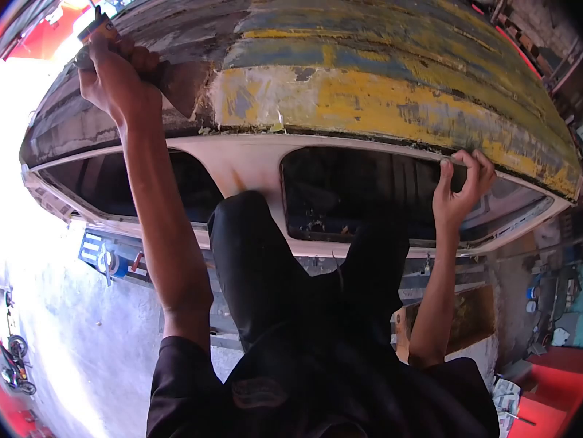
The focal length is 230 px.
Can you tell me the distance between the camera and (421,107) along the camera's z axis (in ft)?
0.786

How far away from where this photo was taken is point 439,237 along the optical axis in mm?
313

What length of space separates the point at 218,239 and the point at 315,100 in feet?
0.994

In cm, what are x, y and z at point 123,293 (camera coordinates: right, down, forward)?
(-187.8, 82.3, 190.2)

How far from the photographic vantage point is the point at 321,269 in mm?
846

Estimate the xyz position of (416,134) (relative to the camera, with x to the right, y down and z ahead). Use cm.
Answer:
(17.3, -11.8, 26.2)

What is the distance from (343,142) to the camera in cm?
28.0

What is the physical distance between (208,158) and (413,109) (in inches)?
13.06

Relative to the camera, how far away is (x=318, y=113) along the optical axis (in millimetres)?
266

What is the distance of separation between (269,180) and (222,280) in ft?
0.699

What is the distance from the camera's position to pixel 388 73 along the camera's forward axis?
22.6 cm

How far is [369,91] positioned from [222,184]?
1.044 feet

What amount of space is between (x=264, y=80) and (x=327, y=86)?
80mm

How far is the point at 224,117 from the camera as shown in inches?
10.92

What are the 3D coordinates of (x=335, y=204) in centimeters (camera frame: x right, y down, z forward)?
(17.3, -5.7, 86.4)

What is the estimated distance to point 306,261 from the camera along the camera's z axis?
86.8cm

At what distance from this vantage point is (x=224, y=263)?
0.411 m

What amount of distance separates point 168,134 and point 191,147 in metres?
0.050
